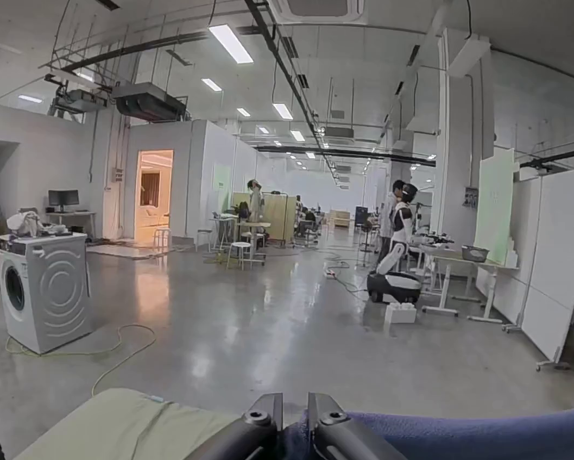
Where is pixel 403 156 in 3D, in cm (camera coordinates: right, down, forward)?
(262.5, -171.1, 661.2)

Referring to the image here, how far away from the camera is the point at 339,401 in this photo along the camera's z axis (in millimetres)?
1693

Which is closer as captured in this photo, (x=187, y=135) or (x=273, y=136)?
(x=187, y=135)

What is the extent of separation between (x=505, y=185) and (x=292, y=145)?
5.006 metres

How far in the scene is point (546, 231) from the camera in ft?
8.041

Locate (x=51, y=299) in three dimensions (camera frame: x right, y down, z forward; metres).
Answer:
(-1.718, 0.460, 1.795)

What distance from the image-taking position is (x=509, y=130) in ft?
17.543

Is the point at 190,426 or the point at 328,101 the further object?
the point at 328,101

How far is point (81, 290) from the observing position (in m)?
2.073

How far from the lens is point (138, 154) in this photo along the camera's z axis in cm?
682.3

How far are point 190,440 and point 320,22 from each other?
3774mm

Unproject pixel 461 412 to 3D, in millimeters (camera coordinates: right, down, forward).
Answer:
(1096, 1117, 1498)

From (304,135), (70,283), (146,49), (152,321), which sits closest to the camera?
(70,283)

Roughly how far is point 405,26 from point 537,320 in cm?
529.2

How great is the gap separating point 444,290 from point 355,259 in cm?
268.8

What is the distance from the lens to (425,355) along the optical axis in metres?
2.334

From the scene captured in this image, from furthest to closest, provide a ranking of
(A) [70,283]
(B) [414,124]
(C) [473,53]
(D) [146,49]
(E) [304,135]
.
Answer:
1. (E) [304,135]
2. (B) [414,124]
3. (D) [146,49]
4. (C) [473,53]
5. (A) [70,283]

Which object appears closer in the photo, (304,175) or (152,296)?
(152,296)

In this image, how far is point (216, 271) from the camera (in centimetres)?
496.0

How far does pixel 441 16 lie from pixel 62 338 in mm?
5925

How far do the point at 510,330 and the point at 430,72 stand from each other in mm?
5392

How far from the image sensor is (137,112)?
6.004 meters

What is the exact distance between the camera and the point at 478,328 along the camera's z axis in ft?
9.706
